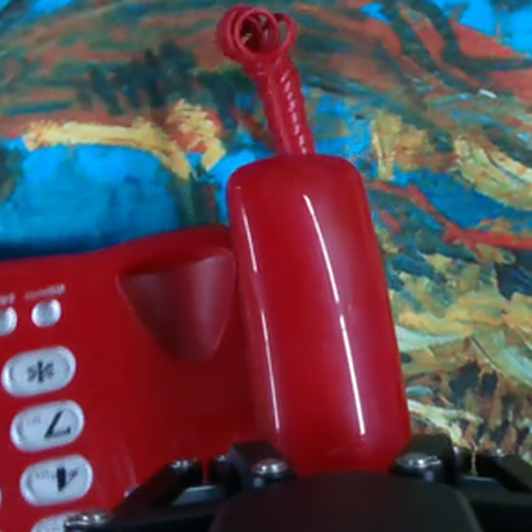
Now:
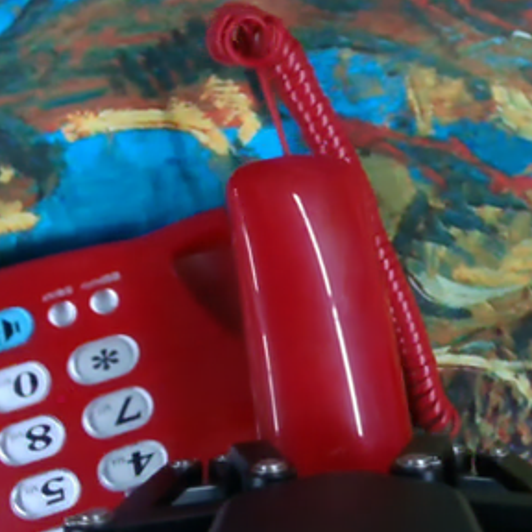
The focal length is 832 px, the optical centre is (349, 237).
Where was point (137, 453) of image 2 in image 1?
[62, 468]
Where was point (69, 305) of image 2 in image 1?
[10, 313]
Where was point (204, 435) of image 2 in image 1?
[133, 455]
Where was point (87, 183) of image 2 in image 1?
[43, 193]
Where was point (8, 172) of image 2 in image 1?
out of view
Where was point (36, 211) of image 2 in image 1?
out of view
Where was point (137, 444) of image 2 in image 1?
[64, 459]
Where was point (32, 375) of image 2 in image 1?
out of view
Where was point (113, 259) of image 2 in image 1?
[61, 271]
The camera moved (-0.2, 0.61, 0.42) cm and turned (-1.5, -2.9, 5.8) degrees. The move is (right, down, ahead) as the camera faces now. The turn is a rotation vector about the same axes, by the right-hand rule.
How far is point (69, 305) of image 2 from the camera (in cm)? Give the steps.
Match in image 1: (10, 313)
Lens distortion: small
Without the rotation = (10, 313) rotated by (1.5, 2.9, -5.8) degrees = (67, 321)
Parallax in y = 321 - 305 = 16 px
Pixels from centre = 321 - 237 = 84 px
Depth = (focal length × move down - pixels from centre × move ahead) / parallax = (832 × 0.61 - 84 × 0.42) / 16 = (507.52 - 35.28) / 16 = 472.24 / 16 = 29.5 cm
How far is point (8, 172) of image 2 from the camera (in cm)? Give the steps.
Match in image 1: out of view, so can't triangulate
Estimated depth ≈ 31.1 cm
